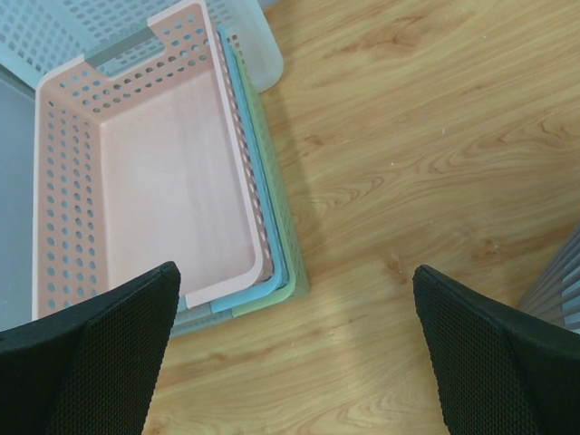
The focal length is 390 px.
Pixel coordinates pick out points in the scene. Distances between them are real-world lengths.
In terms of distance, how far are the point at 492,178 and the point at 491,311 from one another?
0.34m

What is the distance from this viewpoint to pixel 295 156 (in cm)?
47.2

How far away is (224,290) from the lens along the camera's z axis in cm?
27.4

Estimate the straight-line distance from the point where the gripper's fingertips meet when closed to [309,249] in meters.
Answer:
0.28

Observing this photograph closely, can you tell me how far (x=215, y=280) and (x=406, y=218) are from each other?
20.3cm

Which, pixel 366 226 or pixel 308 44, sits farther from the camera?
pixel 308 44

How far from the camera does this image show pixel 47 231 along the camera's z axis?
1.187 ft

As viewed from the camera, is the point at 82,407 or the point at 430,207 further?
the point at 430,207

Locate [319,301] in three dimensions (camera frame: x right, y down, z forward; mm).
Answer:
(31, 87, 408)

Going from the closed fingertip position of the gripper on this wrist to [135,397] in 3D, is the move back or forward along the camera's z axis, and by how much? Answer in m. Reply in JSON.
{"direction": "back", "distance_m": 0.039}

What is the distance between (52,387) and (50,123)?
42.0cm

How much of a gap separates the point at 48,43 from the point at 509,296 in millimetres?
561

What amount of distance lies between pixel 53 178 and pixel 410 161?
0.37m

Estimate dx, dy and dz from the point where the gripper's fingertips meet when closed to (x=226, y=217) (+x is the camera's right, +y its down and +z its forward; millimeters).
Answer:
(-65, -20, 242)

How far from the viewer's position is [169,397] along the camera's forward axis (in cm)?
43.0

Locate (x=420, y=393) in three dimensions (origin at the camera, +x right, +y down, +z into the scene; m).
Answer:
(0.119, 0.161, 0.351)

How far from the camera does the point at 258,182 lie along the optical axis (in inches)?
13.20

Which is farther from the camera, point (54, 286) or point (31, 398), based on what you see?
point (54, 286)

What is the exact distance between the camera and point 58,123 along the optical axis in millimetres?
425

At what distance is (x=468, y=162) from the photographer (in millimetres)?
400

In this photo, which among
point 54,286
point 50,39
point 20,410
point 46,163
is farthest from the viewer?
point 50,39

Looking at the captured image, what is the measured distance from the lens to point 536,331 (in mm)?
83

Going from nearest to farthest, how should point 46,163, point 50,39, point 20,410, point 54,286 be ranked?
point 20,410, point 54,286, point 46,163, point 50,39

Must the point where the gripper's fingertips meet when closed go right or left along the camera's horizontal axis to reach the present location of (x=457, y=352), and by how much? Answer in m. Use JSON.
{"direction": "right", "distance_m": 0.045}

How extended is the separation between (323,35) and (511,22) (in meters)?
0.22

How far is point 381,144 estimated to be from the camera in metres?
0.44

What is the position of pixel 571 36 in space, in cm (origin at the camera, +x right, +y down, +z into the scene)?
(29.7, -19.1, 40.4)
